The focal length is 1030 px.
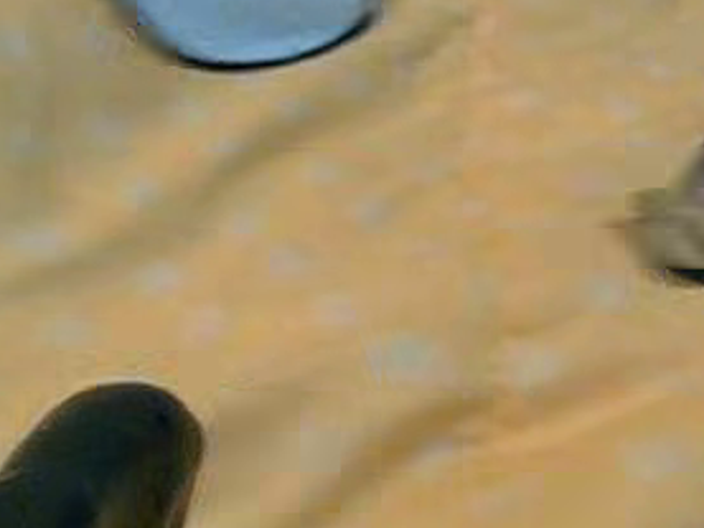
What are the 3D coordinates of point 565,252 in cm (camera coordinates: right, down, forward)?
(5.1, -0.2, 24.6)

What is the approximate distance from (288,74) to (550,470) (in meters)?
0.171

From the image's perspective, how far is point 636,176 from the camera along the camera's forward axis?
0.277 meters

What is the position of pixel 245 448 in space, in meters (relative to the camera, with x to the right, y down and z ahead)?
(-0.020, 0.035, 0.191)

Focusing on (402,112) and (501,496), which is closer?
(501,496)

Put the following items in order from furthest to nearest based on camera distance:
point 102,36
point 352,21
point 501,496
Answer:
point 352,21, point 102,36, point 501,496

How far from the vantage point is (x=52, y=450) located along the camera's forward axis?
8.4cm

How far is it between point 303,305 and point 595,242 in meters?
0.075

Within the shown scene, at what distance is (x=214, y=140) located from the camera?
0.278 metres

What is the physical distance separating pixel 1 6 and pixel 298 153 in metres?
0.083

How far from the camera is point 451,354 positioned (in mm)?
214

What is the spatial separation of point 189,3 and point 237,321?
0.428ft

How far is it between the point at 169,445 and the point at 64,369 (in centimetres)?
11.9

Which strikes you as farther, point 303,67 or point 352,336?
point 303,67

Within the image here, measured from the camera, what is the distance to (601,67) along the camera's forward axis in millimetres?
337

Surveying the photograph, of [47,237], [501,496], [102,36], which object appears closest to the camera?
[501,496]

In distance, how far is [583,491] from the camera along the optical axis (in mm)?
185

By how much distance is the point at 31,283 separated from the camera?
222 mm

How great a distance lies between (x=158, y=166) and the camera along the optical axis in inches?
10.37

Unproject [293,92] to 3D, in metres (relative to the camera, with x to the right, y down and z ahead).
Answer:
(-0.017, -0.050, 0.311)

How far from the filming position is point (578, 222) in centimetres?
25.8

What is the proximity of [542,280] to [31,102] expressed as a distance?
0.428 feet

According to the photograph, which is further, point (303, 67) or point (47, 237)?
point (303, 67)
